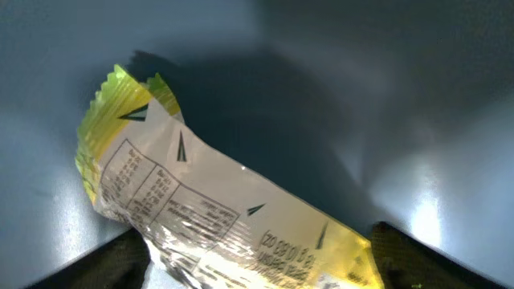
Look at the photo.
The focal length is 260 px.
Question: how far from the wrapper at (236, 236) are the gripper tips right now
Answer: 0.8 inches

